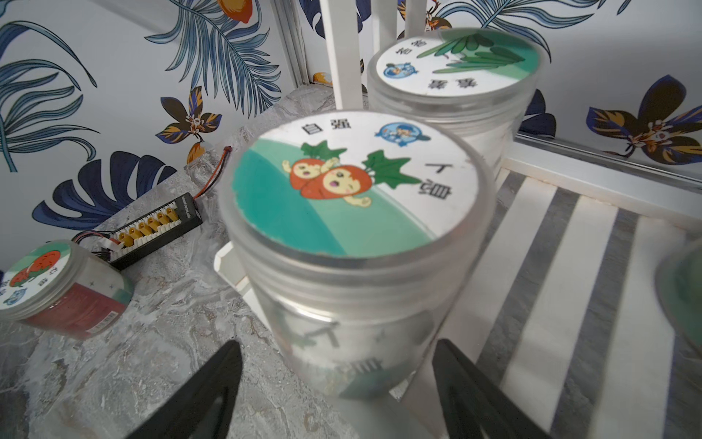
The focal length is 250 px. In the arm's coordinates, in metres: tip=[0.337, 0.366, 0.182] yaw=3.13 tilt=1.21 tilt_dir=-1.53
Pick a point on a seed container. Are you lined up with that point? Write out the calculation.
Seed container: at (353, 182)
Where the gripper would land, going straight down: (366, 411)
Gap right in the picture ~ 0.011 m, after correcting for the viewing angle (in raw pixels, the point is left of the landing spot)
Gap up in the picture ~ 0.035 m
Picture right, in the arm's axes = (cos(yaw), sin(yaw)) = (cos(3.13), sin(3.13)) = (-1.000, 0.012)
Picture up, in the arm's axes = (-sin(yaw), cos(yaw)) = (-0.012, -1.000)
Move = gap right * picture right + gap up * picture up = 0.011 * (-1.000, 0.012) + 0.035 * (-0.012, -1.000) = (-0.011, -0.035) m
Goal = tip + move = (0.337, 0.366) + (-0.011, -0.035) = (0.326, 0.331) m
Distance to move = sqrt((-0.011)**2 + (-0.035)**2) = 0.037 m
Lined up (within 0.02 m)? 0.037 >= 0.02, so no
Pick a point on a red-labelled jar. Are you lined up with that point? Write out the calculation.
Red-labelled jar: at (56, 288)
Where the gripper would land, going straight down: (366, 411)
Gap right in the picture ~ -0.314 m
Gap up in the picture ~ 0.089 m
Picture right, in the arm's axes = (cos(yaw), sin(yaw)) = (cos(3.13), sin(3.13)) = (-1.000, 0.012)
Picture up, in the arm's axes = (-sin(yaw), cos(yaw)) = (-0.012, -1.000)
Move = gap right * picture right + gap up * picture up = -0.314 * (-1.000, 0.012) + 0.089 * (-0.012, -1.000) = (0.313, -0.093) m
Goal = tip + move = (0.337, 0.366) + (0.313, -0.093) = (0.650, 0.273) m
Distance to move = sqrt(0.313**2 + (-0.093)**2) = 0.327 m
Lined up (within 0.02 m)? 0.327 >= 0.02, so no
